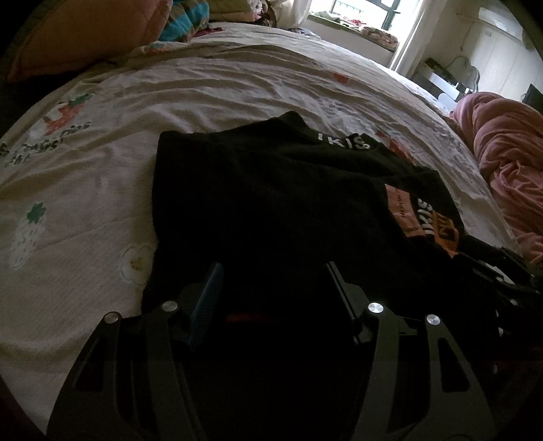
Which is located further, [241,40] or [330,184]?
[241,40]

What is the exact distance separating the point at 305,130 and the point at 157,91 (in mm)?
228

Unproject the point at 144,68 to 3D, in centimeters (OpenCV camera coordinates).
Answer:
(-26.0, -30.2, 28.8)

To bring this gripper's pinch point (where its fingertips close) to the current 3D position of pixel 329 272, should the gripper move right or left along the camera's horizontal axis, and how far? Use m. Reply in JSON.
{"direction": "right", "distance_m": 0.032}

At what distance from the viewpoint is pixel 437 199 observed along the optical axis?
223 millimetres

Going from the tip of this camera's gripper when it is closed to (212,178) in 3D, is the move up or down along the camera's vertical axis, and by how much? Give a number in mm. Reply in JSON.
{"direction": "up", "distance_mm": 64}

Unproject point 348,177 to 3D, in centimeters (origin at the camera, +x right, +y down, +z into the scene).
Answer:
(7.8, -3.8, 19.9)

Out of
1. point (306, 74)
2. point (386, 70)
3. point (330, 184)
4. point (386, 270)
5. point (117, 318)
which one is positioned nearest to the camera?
point (117, 318)

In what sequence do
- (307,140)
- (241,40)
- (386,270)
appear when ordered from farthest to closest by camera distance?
(241,40)
(307,140)
(386,270)

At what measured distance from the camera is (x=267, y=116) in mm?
249

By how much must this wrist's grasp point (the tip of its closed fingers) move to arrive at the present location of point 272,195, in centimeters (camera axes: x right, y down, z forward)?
(0.1, -5.0, 3.0)

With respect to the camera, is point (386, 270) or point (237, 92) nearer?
point (386, 270)

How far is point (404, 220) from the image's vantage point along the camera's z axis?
0.18m

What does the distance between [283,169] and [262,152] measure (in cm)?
2.7

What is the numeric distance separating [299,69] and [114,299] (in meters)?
0.52

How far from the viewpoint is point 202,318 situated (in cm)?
7.7

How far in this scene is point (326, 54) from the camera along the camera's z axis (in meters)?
0.72

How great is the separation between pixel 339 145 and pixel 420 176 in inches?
5.45

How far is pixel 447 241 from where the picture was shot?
179mm

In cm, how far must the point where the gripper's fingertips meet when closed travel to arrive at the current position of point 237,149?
11.9

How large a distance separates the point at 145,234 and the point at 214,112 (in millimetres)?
176

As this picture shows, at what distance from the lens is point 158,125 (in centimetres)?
20.1

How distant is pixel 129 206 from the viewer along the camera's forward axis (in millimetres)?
144

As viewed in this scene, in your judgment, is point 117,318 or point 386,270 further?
point 386,270

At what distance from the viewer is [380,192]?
0.20 metres

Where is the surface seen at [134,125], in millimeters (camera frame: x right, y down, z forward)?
(-162, -108, 193)

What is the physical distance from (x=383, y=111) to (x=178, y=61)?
459mm
